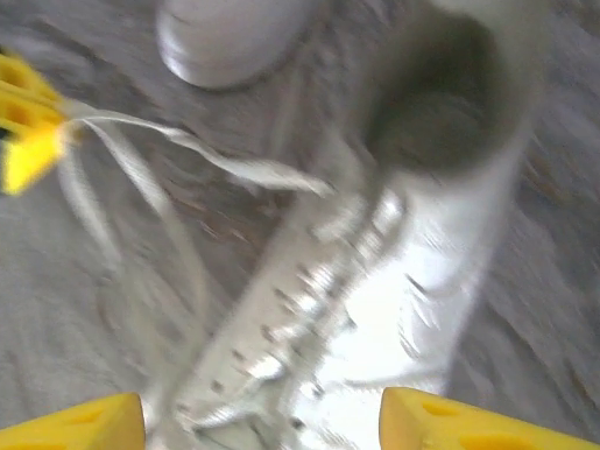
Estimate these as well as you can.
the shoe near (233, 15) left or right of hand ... left
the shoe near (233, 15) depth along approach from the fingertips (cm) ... 23.0
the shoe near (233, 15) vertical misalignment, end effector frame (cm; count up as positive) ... 7.8
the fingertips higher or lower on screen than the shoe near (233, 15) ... lower
